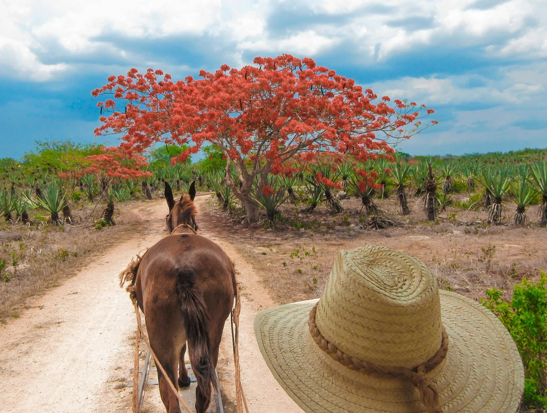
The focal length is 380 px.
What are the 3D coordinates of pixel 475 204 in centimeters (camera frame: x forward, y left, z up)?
(1444, -774, 6)

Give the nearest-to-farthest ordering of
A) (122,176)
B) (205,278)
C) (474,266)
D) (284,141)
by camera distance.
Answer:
(205,278), (474,266), (284,141), (122,176)

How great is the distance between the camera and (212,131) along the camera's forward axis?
12211mm

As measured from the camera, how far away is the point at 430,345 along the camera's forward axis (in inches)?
59.0

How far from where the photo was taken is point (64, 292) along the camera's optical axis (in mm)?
6918

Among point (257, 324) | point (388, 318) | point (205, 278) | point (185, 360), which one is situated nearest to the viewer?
point (388, 318)

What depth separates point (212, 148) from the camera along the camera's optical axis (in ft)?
131

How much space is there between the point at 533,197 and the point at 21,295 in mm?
13313

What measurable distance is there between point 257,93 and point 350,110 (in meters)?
3.19

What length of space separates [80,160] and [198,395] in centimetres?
2278

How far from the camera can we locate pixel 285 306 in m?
2.31

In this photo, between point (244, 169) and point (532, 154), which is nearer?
point (244, 169)

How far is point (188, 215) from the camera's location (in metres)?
3.74

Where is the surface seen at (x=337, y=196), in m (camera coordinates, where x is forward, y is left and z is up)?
(17.94, -3.06, 0.47)

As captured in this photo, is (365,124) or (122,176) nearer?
(365,124)

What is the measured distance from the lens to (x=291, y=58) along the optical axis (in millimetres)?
13469

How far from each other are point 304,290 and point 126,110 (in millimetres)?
11206

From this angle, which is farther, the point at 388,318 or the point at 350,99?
the point at 350,99

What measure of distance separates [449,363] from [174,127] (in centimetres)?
1241

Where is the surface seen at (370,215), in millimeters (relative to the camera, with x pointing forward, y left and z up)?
(13859, -3583, -349)

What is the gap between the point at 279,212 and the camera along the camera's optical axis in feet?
46.5

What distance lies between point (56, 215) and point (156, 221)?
12.1 feet

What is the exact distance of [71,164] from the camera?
869 inches
